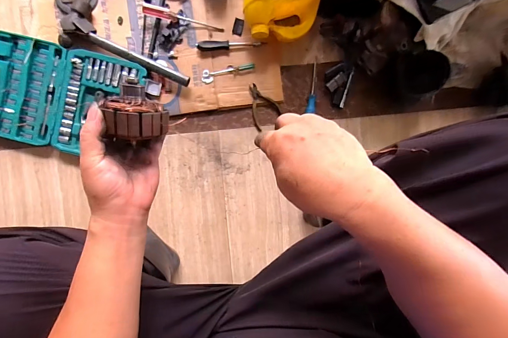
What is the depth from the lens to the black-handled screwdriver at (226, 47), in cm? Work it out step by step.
Edges: (196, 48), (264, 43)
Actual span parallel to the image plane ~ 17.0 cm
Span in the image = sqrt((264 - 196)**2 + (48 - 43)**2) = 68 px
Focal length ~ 280 px
Distance from the camera = focal length * actual span / span in the image = 280 * 17.0 / 68 = 70.0 cm
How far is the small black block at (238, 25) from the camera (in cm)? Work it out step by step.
Edges: (240, 18), (236, 36)
Actual span parallel to the image plane ~ 4.5 cm
Span in the image = sqrt((240 - 236)**2 + (36 - 18)**2) = 18 px
Distance from the camera = focal length * actual span / span in the image = 280 * 4.5 / 18 = 70.0 cm
